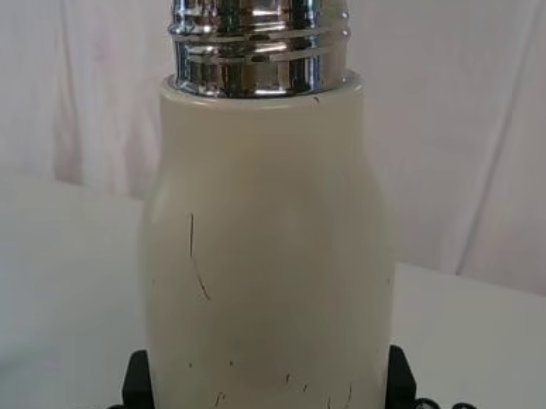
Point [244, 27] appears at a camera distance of 4 inches.
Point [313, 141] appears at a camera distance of 4 inches.
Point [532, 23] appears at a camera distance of 18 inches.
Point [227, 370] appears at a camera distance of 5 inches.
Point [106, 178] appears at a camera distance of 30 inches.
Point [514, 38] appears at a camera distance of 19 inches.
